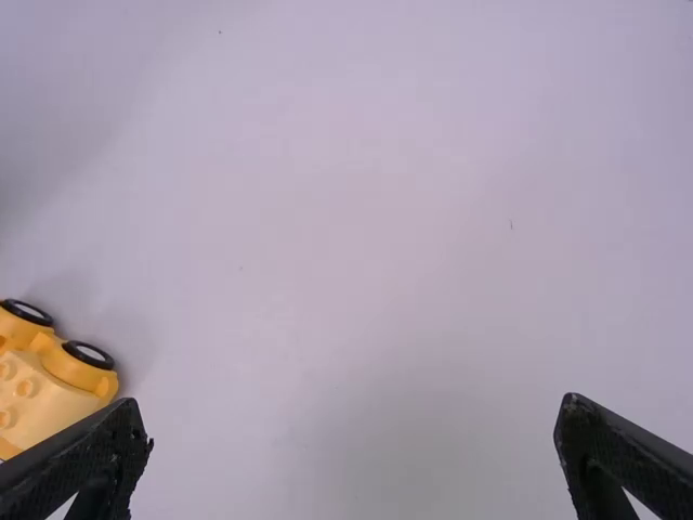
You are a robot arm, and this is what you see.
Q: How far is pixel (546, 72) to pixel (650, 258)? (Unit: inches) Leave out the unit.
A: 5.3
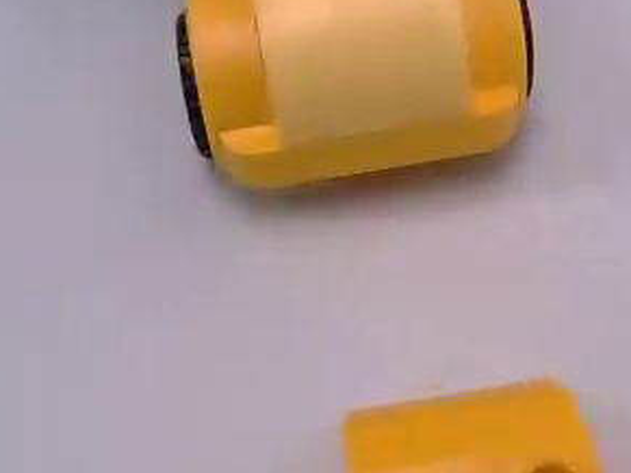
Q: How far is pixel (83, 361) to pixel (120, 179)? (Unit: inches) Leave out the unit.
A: 1.5
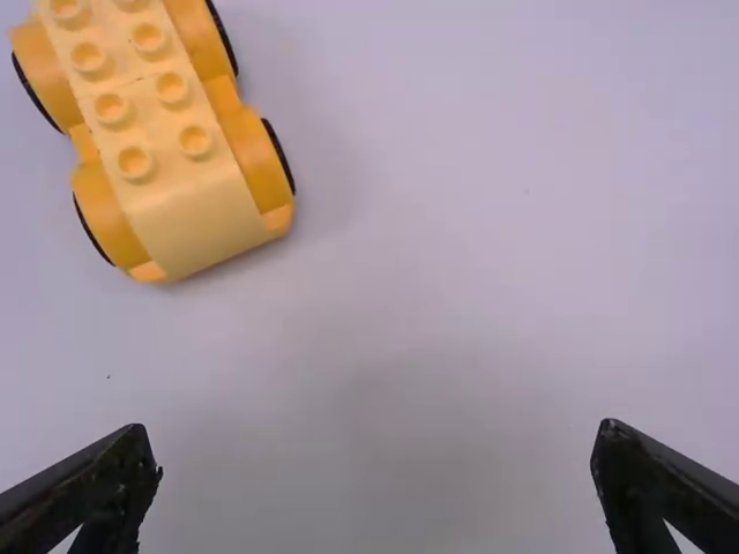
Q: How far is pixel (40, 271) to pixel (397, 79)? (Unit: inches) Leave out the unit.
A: 5.6
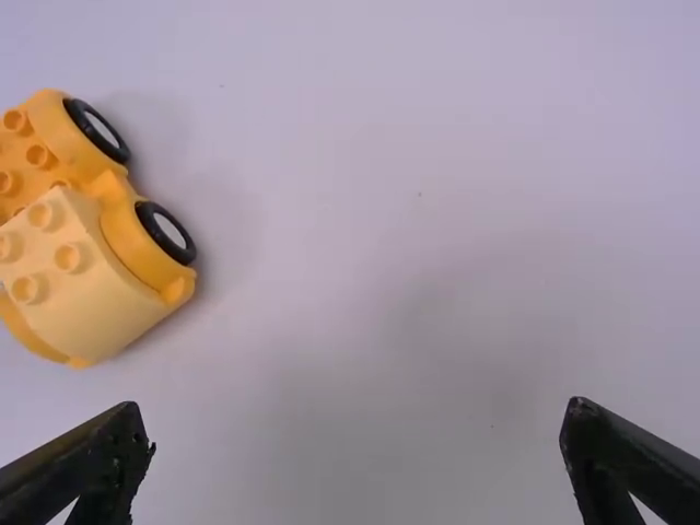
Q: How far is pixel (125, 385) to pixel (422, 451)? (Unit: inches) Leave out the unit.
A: 4.6
